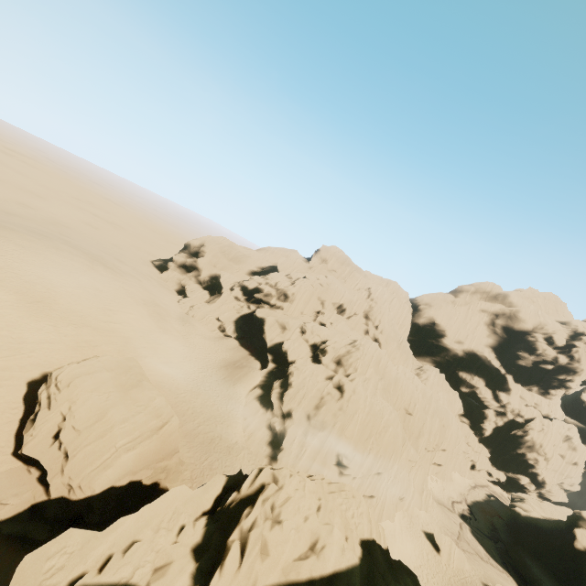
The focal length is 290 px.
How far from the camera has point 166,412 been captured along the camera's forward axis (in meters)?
22.3

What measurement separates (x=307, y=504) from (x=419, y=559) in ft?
102

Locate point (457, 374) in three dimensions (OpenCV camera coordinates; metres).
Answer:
(38.84, 19.15, 69.25)

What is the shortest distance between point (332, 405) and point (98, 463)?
74.7ft

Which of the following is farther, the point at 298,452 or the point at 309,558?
the point at 298,452

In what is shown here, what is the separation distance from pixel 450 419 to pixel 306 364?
31.6m

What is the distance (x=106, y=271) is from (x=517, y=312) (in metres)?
88.5

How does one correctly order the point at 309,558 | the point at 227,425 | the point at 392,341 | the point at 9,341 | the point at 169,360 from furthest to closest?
the point at 392,341, the point at 169,360, the point at 227,425, the point at 9,341, the point at 309,558

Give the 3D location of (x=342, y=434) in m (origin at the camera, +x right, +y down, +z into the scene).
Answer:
(5.30, 15.03, 31.12)

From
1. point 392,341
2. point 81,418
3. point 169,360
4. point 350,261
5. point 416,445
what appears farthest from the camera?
point 350,261

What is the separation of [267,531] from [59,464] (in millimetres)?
13842

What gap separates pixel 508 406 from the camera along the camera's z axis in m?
61.1

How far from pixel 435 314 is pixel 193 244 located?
6548 cm

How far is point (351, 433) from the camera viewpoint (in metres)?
31.0

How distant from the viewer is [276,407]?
112 feet

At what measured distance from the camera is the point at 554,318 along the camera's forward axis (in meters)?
73.7

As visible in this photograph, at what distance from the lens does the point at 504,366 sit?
6562 cm

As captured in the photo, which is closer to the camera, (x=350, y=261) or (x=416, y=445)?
(x=416, y=445)

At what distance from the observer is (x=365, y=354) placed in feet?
134

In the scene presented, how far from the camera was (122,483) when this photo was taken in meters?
17.3

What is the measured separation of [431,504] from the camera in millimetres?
41469

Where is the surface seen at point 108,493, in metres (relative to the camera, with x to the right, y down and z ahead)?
(-10.53, 11.42, 16.72)
